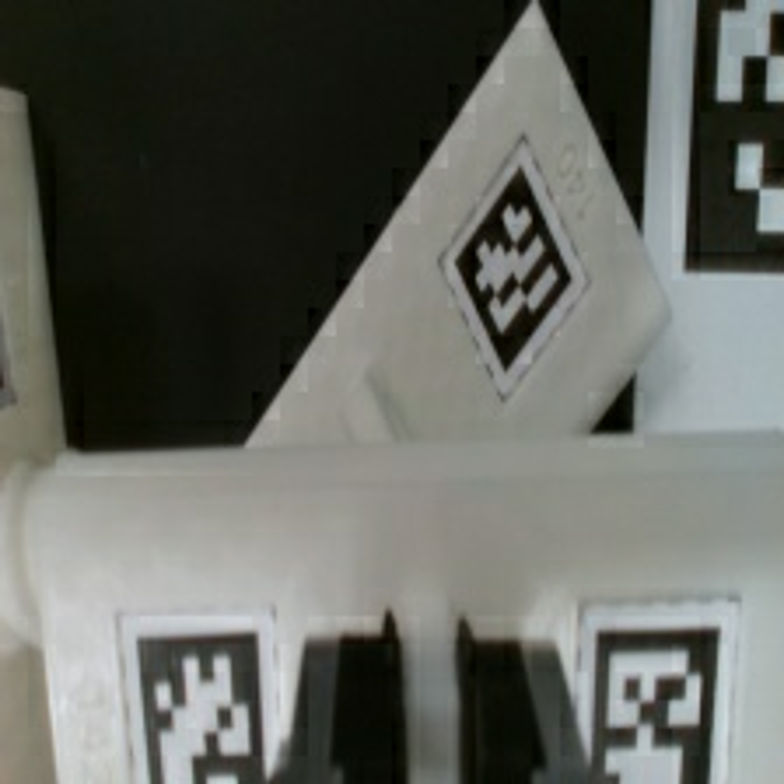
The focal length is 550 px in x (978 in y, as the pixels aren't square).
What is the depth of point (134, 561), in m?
0.080
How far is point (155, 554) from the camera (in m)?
0.080
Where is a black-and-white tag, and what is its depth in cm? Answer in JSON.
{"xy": [201, 691], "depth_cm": 8.2}
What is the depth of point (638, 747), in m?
0.079
